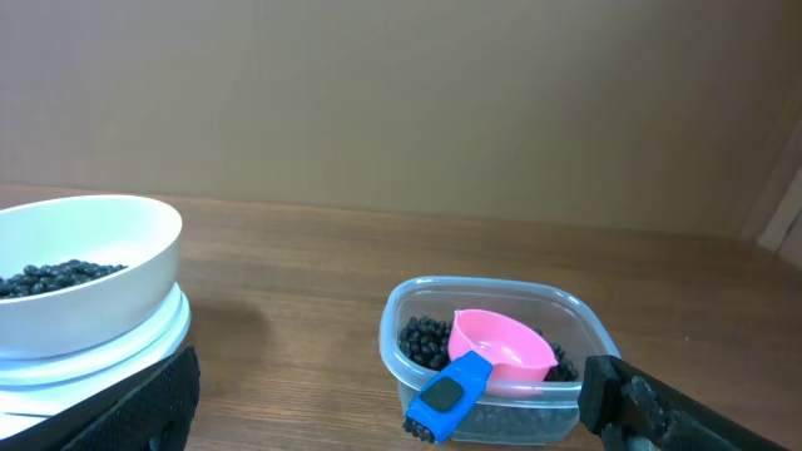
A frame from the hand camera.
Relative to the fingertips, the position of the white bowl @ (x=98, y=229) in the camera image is higher.
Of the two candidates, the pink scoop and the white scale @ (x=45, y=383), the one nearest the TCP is the pink scoop.
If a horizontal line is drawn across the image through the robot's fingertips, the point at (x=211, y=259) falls above it.
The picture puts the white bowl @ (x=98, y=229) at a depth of 371 mm.
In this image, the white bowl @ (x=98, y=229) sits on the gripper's left.
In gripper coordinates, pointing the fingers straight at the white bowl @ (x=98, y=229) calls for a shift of 277 mm to the left and 87 mm down.
